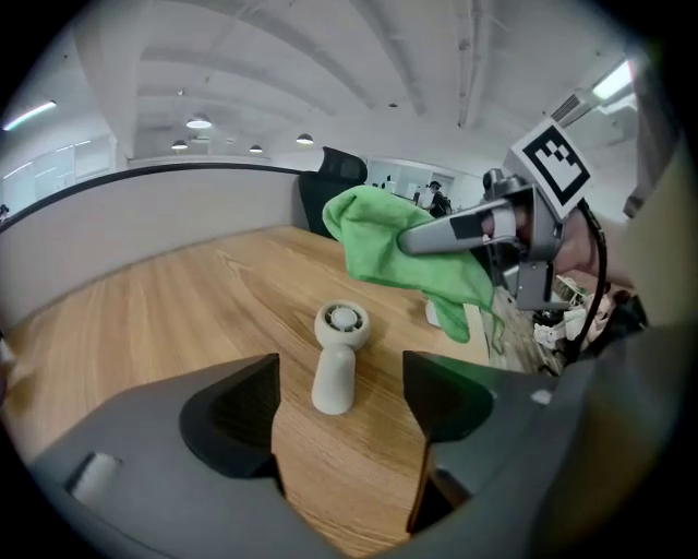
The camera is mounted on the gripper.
ok so point <316, 301> and point <413, 221>, which one is further away from the camera in this shot point <316, 301>
Give me the depth of the green cloth at <382, 258>. (in cm) 15.0
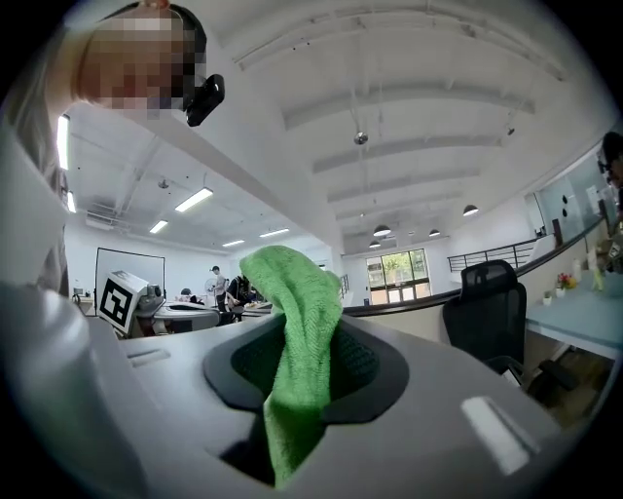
ok so point <231, 202> and point <304, 200>, which one is further away from the camera in this shot point <231, 202>
Give me the depth of point <388, 126>. (in cm) 227.7
